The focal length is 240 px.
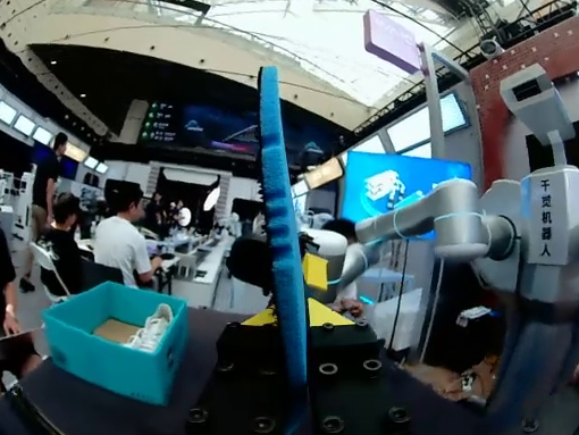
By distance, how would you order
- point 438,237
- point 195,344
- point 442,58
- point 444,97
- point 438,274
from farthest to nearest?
1. point 444,97
2. point 442,58
3. point 438,274
4. point 195,344
5. point 438,237

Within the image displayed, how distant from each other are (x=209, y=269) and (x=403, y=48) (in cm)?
352.8

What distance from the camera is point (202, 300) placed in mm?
2431

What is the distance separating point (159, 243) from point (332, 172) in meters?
4.940

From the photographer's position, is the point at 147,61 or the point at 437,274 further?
the point at 147,61

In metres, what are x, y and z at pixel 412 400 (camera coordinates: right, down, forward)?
(0.294, 0.459, 0.406)

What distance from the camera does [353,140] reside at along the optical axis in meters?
6.258

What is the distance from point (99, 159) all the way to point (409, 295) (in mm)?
8598

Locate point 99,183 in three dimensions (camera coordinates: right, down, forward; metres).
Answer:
(-6.079, -0.994, 5.824)

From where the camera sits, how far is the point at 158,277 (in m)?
1.895

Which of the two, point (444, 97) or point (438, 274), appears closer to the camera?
point (438, 274)

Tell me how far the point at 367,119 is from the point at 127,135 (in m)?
7.003

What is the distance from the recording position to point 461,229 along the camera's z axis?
0.417 meters

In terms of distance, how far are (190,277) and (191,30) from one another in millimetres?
5008

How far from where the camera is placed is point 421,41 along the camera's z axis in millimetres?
1835

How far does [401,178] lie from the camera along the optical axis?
1664 mm

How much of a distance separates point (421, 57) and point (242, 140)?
216.16 inches

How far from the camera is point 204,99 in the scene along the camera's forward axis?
5.886 m

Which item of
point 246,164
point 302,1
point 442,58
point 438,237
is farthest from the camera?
point 246,164

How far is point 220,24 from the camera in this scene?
12.359 feet

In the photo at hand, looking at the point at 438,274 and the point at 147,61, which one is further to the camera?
the point at 147,61

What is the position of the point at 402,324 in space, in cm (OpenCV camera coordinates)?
(98.1, 95.5, 180.5)

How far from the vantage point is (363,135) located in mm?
5980
